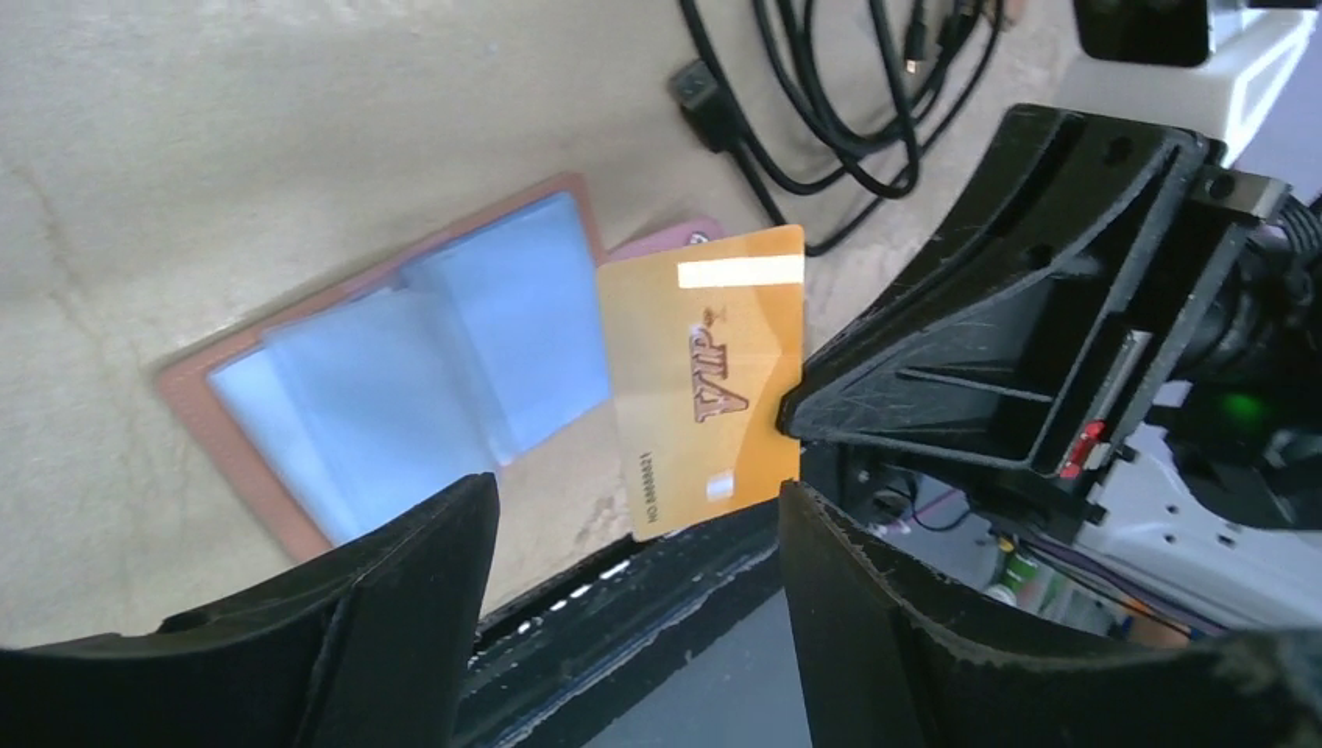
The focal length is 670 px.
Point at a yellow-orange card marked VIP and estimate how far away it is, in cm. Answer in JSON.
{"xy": [703, 299], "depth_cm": 16.4}
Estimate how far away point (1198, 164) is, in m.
0.17
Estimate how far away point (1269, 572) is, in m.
0.38
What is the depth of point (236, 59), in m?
0.18
